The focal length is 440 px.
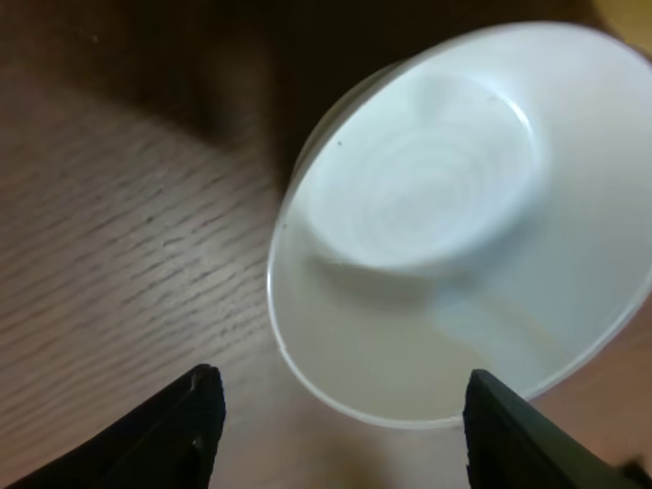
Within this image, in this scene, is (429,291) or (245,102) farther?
(429,291)

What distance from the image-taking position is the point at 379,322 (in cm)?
16.7

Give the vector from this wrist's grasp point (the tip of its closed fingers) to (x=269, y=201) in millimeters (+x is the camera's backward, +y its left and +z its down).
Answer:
(-51, 21, -49)

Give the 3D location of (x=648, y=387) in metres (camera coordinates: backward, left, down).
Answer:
(-0.250, -0.189, 0.084)

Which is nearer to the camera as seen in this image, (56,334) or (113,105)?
(113,105)

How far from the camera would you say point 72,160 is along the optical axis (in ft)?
0.418

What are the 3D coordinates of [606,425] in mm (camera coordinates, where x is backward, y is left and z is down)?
(-260, -170, 110)

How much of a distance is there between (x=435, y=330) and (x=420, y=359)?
0.014 meters

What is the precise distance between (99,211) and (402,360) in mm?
112

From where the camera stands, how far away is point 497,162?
156 millimetres

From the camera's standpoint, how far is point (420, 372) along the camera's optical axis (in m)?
0.156

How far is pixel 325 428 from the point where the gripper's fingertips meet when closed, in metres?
0.122

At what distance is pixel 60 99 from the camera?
0.392 ft

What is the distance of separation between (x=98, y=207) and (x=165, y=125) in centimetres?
3.3

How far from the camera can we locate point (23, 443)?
17.3cm

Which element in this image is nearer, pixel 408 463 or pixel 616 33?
pixel 616 33

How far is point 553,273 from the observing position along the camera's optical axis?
6.17 inches

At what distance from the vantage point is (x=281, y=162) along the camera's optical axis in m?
0.140

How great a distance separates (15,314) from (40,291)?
0.041ft

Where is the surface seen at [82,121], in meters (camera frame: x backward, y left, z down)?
(-0.123, 0.067, -0.034)

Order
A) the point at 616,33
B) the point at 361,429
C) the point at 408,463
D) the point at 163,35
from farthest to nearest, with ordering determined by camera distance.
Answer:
the point at 408,463 > the point at 361,429 > the point at 616,33 > the point at 163,35

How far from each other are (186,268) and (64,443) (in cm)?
9.5

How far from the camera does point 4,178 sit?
0.414 feet

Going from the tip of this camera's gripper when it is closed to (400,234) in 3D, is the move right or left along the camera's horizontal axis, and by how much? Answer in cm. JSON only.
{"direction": "right", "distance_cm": 2.5}

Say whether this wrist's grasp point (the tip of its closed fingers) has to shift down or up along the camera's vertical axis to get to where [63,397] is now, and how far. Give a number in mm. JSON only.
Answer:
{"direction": "down", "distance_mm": 23}

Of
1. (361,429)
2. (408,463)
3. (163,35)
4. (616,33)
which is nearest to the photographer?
(163,35)

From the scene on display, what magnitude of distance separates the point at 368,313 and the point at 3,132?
12.7 centimetres
